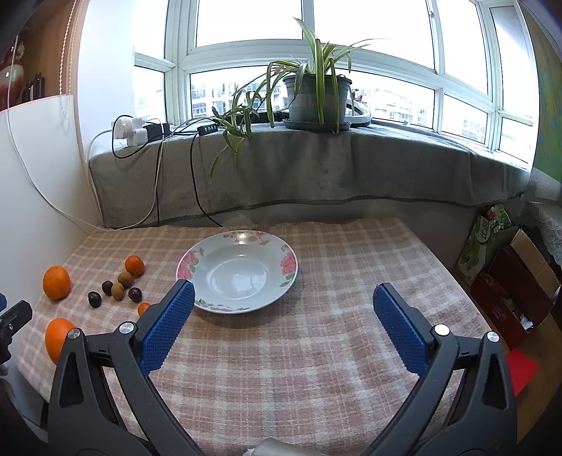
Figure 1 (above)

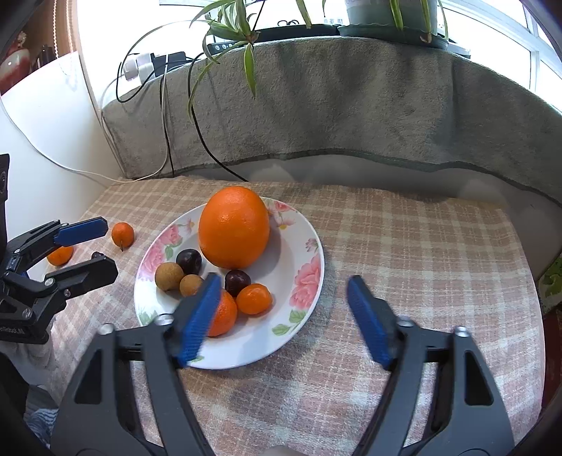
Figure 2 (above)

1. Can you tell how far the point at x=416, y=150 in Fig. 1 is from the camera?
40.9 cm
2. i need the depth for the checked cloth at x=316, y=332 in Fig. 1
23.4 cm
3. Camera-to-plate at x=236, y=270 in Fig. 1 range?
33.1 cm
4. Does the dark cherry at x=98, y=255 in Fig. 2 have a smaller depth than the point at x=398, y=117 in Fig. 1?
Yes
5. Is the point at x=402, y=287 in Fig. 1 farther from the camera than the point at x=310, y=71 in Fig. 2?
Yes
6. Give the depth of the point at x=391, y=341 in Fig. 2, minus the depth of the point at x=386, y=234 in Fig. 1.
-35.2 cm
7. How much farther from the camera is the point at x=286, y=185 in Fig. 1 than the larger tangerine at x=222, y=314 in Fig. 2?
30.6 cm
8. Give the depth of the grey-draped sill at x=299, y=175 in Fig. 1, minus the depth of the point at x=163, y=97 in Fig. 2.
16.6 cm
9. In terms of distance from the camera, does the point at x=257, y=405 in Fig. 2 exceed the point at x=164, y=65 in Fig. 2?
No
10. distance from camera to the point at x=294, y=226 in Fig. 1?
45.4 cm
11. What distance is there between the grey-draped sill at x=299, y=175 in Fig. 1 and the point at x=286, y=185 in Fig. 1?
3.6 cm
